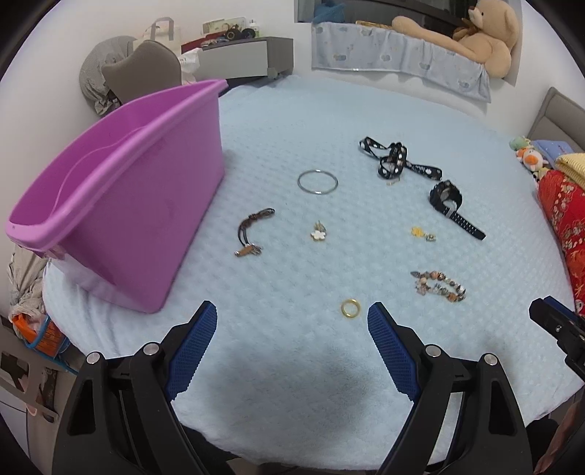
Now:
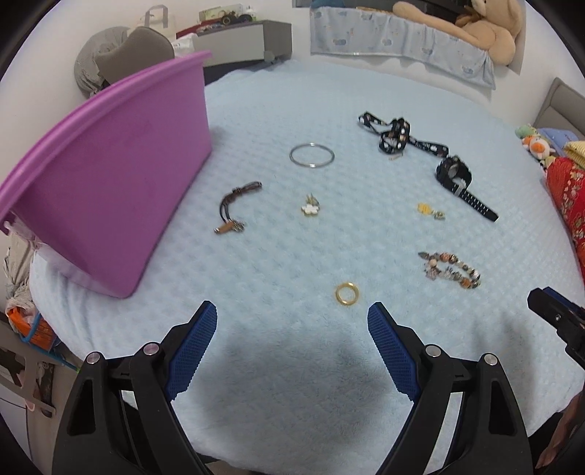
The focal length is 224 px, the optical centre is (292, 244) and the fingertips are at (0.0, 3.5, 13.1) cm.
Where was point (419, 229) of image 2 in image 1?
[412, 251]
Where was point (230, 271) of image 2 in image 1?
[251, 290]
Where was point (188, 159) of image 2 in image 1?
[206, 185]
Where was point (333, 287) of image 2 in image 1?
[338, 303]
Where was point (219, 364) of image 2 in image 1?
[246, 368]
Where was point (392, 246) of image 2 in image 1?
[388, 266]
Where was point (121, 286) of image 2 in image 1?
[149, 301]
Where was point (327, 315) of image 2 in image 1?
[334, 326]
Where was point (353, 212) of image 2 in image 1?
[355, 236]
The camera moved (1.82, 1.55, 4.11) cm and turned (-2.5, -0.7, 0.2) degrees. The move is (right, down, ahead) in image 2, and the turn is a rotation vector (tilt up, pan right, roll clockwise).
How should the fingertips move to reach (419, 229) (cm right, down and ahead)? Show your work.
In image 1: (412, 251)
Lens distortion: too large to triangulate
Depth by eye: about 24.8 cm
Right of the camera: about 15.8 cm
Down from the camera: about -1.9 cm
From the fingertips = (right, down, depth) - fingertips = (15.8, -1.9, 24.8) - (0.0, 3.5, 13.1) = (15.8, -5.4, 11.7) cm
If I closed now, would that point be between the fingertips? no
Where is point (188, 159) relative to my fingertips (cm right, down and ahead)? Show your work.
In image 1: (206, 185)
Lens distortion: too large to triangulate
Depth by eye: about 27.8 cm
Right of the camera: about -14.8 cm
Down from the camera: about -12.0 cm
From the fingertips = (right, down, depth) - fingertips = (-14.8, -12.0, 27.8) - (0.0, 3.5, 13.1) = (-14.8, -15.5, 14.7) cm
If I closed now, would that point be between the fingertips? no
